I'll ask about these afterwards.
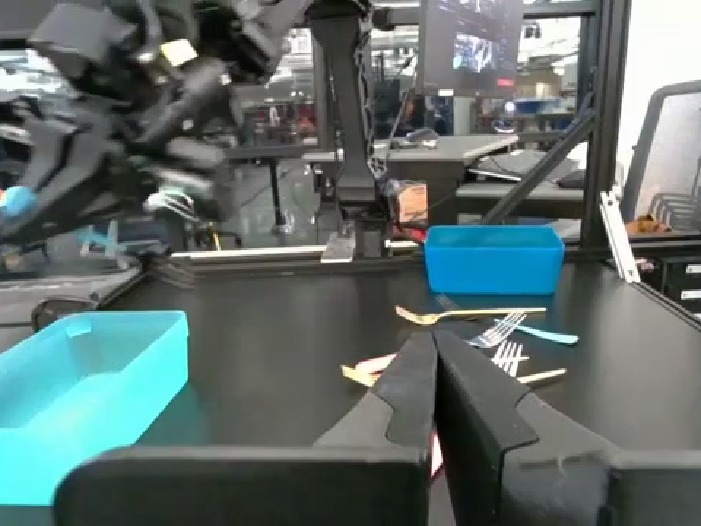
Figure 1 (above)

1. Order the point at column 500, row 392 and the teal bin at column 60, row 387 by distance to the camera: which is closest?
The point at column 500, row 392
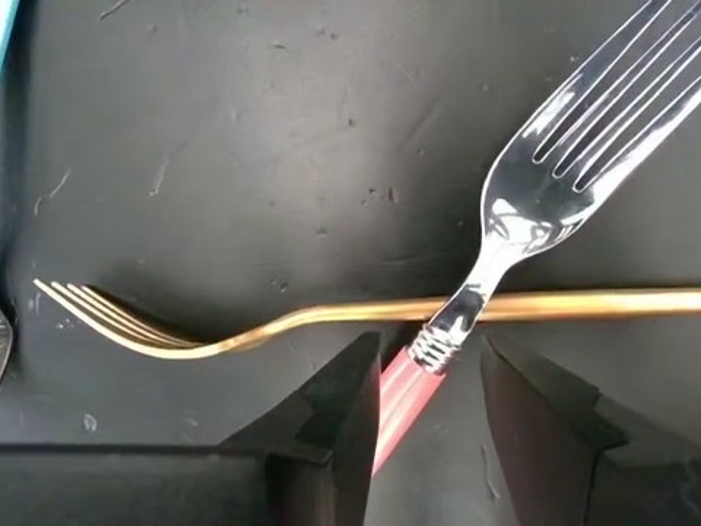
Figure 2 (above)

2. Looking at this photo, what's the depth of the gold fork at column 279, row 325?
Around 12.0 cm
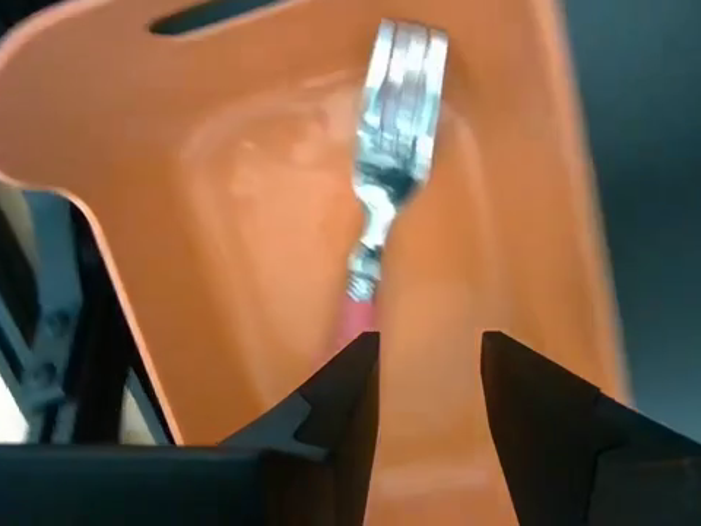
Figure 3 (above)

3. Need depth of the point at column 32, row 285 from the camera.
Around 21.1 cm
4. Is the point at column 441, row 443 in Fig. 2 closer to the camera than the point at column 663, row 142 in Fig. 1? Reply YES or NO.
YES
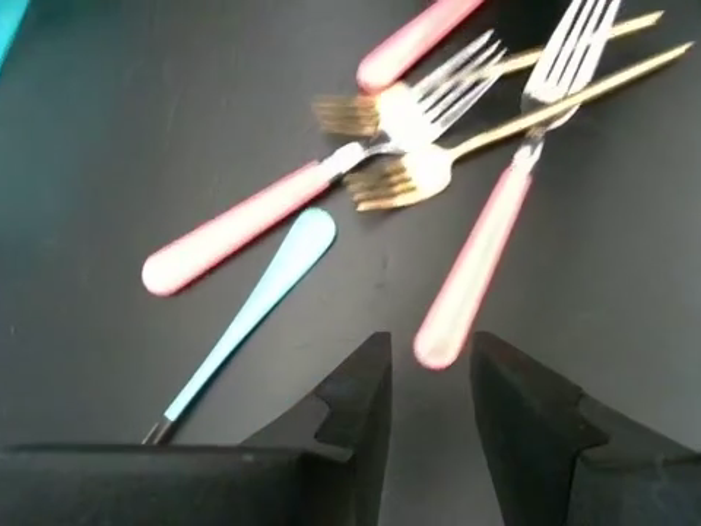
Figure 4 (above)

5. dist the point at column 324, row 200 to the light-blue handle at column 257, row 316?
Around 6.1 cm
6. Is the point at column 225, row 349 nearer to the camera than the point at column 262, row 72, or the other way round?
The point at column 225, row 349
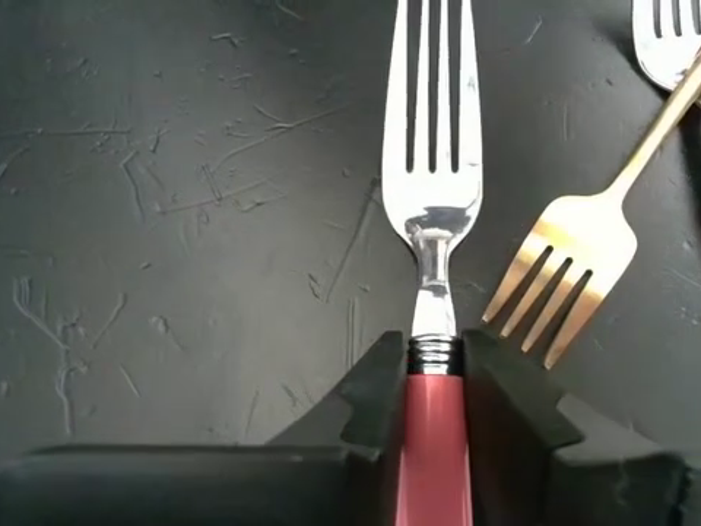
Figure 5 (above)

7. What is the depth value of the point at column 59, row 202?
Around 13.2 cm
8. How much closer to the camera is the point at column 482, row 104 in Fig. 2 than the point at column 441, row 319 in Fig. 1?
44.6 cm
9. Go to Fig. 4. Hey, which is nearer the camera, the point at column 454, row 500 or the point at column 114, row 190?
The point at column 454, row 500
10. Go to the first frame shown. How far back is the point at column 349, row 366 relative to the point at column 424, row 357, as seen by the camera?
Around 38.2 cm
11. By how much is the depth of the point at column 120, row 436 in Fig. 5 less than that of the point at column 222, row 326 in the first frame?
48.1 cm
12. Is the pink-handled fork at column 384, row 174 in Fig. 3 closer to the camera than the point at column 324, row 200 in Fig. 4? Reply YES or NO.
YES
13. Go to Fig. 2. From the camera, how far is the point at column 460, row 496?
Around 13.5 cm
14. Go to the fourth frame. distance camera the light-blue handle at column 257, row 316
Around 21.2 cm
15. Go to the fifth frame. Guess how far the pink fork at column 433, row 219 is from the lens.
Around 11.5 cm
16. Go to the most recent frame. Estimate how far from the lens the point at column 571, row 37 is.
Around 13.5 cm
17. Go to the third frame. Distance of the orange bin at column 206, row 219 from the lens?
Around 19.8 cm
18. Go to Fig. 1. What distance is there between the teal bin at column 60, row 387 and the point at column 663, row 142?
Around 136.8 cm
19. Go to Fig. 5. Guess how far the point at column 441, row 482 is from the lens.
Around 8.7 cm
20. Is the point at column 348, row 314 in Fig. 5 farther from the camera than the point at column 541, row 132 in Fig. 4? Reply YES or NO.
NO
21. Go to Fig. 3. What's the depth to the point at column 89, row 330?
Around 17.4 cm
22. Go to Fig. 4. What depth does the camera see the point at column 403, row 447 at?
Around 19.5 cm
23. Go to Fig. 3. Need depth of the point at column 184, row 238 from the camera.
Around 19.0 cm
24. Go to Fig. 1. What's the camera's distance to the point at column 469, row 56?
Around 110.8 cm
